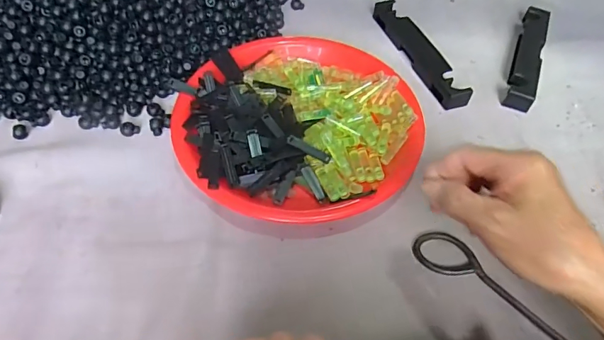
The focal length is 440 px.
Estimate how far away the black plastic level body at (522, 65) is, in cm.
55.3
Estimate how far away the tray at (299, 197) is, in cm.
46.9
